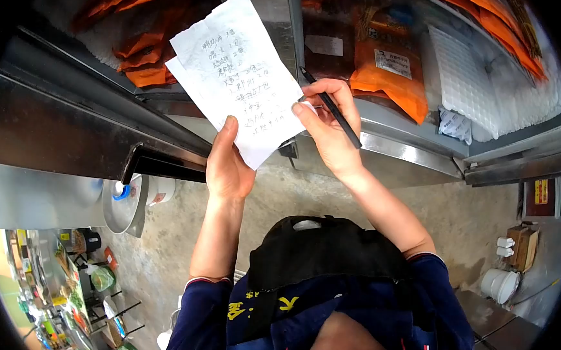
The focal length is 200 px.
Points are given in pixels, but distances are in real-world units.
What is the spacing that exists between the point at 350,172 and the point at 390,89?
28.9 cm

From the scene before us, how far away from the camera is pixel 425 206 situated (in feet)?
4.06

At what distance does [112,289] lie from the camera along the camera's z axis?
1.50m

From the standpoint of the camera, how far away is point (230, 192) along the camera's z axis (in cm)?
24.1

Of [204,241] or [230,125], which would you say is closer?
[230,125]

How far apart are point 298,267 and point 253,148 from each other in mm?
162

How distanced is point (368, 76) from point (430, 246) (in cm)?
37.3

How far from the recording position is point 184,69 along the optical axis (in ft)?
0.62

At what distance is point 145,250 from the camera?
154.3 cm

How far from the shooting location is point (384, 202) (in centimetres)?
25.1

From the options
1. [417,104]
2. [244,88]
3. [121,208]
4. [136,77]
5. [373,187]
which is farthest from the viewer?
[121,208]

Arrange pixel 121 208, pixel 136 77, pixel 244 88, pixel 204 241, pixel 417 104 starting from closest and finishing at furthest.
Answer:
1. pixel 244 88
2. pixel 204 241
3. pixel 417 104
4. pixel 136 77
5. pixel 121 208

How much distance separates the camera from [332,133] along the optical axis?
0.22 m

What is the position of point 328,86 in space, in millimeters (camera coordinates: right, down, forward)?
(54, -101, 206)

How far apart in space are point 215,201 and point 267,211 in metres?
1.17

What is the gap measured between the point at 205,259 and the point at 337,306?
209mm

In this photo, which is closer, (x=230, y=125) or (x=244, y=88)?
(x=230, y=125)

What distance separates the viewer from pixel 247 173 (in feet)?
0.88

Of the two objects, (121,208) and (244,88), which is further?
(121,208)

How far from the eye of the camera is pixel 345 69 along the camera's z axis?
16.50 inches

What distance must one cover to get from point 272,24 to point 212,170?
200 mm

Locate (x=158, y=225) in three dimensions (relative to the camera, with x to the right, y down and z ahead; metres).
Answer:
(-1.091, 0.444, 1.496)

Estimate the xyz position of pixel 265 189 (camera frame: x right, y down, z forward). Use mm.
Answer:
(-106, 103, 1397)
